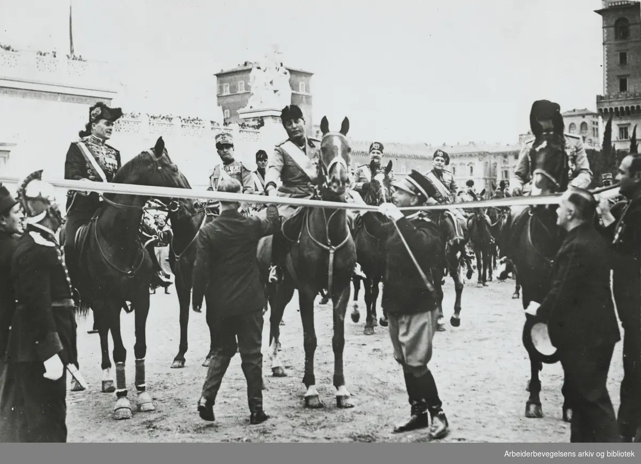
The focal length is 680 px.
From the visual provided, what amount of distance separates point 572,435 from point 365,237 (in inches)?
181

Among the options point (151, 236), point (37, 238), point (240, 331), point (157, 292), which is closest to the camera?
point (37, 238)

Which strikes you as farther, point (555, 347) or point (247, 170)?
point (247, 170)

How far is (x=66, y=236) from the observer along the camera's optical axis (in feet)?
23.3

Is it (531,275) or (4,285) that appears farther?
(531,275)

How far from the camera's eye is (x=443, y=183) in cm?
795

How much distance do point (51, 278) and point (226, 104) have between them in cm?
394

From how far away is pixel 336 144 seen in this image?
21.7ft

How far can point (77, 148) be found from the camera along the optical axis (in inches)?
279

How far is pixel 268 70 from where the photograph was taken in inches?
316

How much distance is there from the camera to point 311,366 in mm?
6770

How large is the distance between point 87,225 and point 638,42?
19.8 ft

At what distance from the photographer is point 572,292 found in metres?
5.12

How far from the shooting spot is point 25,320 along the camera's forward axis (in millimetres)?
4949

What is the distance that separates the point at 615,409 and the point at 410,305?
2134mm

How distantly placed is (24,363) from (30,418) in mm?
432

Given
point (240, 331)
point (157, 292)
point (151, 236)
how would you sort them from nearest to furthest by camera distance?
point (240, 331) → point (151, 236) → point (157, 292)

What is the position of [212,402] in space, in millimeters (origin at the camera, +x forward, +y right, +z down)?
(6109, -967, 1531)

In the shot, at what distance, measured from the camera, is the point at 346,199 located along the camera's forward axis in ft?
23.0

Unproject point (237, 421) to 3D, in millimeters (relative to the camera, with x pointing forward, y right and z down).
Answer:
(6379, -779, 1779)

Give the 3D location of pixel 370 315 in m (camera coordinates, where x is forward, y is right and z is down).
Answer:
(9.52, 0.71, 1.17)

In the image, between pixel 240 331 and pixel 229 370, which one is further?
pixel 229 370

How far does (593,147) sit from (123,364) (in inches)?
202
